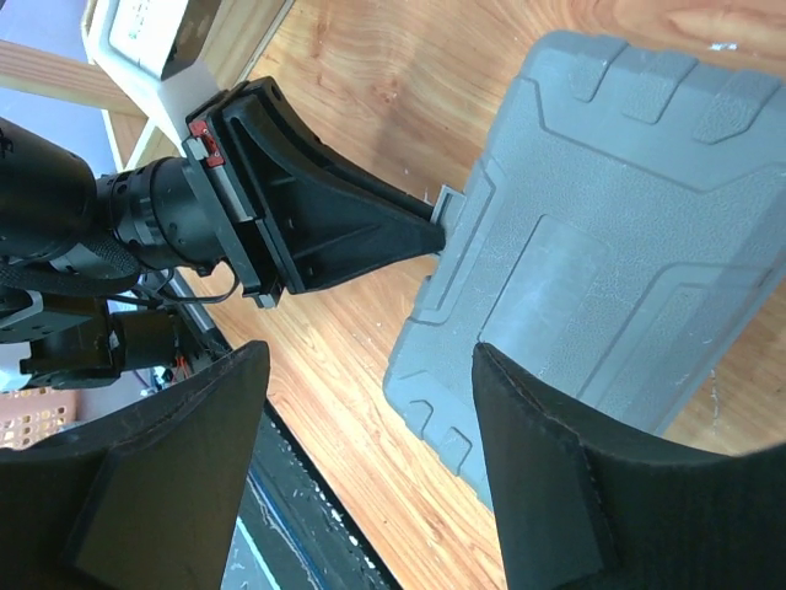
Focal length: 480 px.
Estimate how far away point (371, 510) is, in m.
0.341
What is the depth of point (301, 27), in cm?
36.9
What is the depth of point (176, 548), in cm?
8.6
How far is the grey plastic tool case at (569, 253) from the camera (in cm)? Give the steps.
Physical size ≈ 12.0 cm
Edges: (465, 191), (728, 348)
Size in pixels = √((728 - 465)² + (348 - 191)²) = 306 px
Distance = focal length · physical size / size in pixels = 480 · 12.0 / 306 = 18.8 cm
